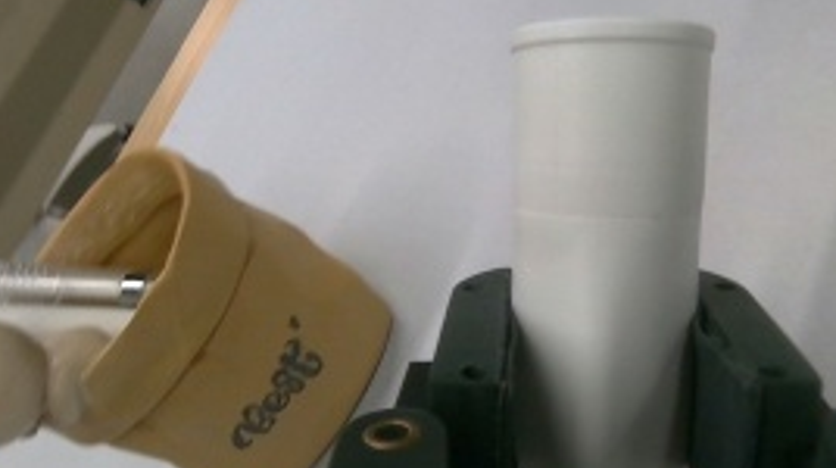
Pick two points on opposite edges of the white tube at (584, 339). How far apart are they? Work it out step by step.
True size ~ 2.1 cm
Opposite edges: (521, 339), (684, 341)
Size in the image = sqrt((684 - 521)**2 + (341 - 339)**2) = 163 px
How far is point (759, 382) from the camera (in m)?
0.072
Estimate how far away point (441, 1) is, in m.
0.281
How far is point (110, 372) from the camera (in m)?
0.155
